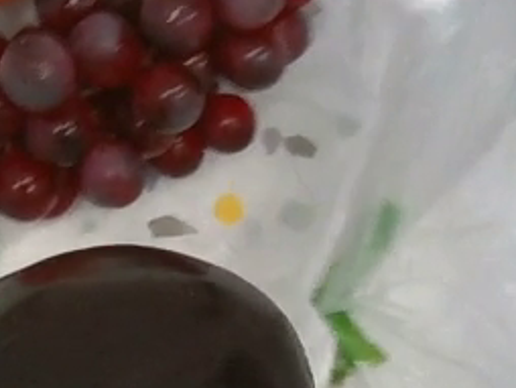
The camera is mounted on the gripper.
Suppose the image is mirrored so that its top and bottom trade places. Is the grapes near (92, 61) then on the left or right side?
Left
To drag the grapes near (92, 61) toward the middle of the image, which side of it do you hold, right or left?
Right
